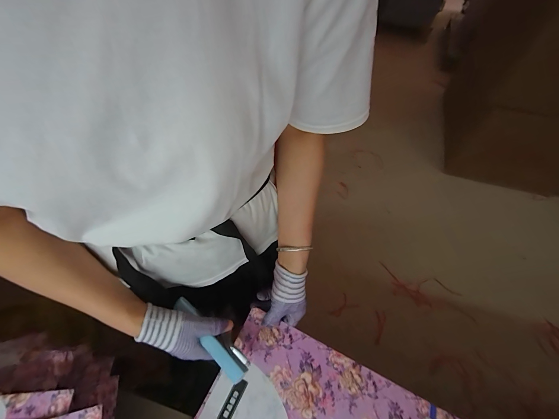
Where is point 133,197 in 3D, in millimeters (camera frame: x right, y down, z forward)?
(-127, -10, 231)

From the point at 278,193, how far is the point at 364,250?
1110 mm

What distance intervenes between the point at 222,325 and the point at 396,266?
1.20 meters

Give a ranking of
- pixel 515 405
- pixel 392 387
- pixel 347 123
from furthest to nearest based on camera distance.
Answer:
pixel 515 405 → pixel 392 387 → pixel 347 123

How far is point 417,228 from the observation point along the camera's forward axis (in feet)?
6.04

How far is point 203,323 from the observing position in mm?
383

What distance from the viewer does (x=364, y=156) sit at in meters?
1.73

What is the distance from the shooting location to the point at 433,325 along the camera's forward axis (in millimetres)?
1189

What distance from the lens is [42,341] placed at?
18.12 inches

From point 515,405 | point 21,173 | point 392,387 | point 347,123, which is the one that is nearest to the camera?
point 21,173

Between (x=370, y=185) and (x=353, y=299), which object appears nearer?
(x=353, y=299)

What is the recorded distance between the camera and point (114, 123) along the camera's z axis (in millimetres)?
172

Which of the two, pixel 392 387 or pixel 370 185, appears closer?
pixel 392 387

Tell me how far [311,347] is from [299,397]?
72mm

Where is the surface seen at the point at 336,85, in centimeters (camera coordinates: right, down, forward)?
(5.5, -12.1, 26.0)

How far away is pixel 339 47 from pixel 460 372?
1406 millimetres

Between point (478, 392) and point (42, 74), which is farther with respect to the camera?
point (478, 392)

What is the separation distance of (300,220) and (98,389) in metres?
0.39

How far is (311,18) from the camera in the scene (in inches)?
7.44

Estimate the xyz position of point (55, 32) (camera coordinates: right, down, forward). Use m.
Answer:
(-0.110, -0.087, 0.131)

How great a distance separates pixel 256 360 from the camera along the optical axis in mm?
436

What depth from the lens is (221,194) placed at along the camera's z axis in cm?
25.5

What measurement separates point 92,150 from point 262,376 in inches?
15.99
